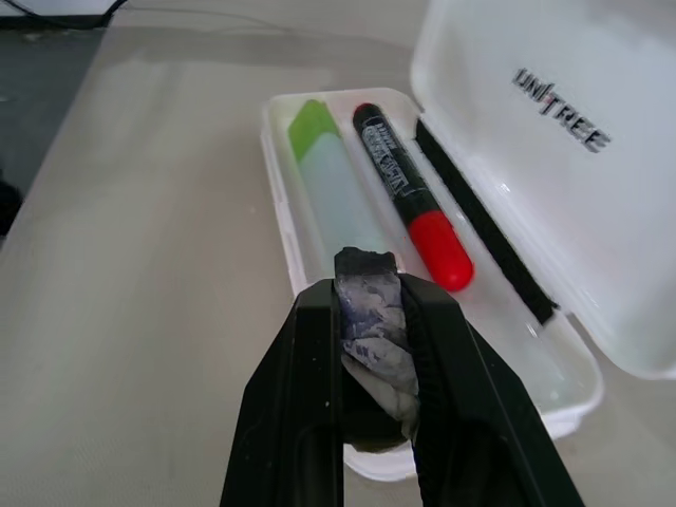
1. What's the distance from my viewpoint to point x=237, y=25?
34.7 cm
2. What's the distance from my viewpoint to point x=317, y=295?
8.2 cm
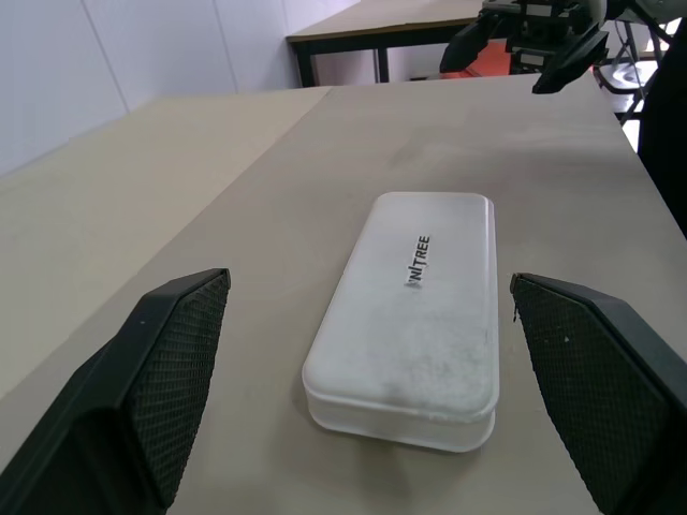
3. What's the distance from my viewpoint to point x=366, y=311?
21.1 cm
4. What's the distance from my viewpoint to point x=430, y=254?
24.7 cm
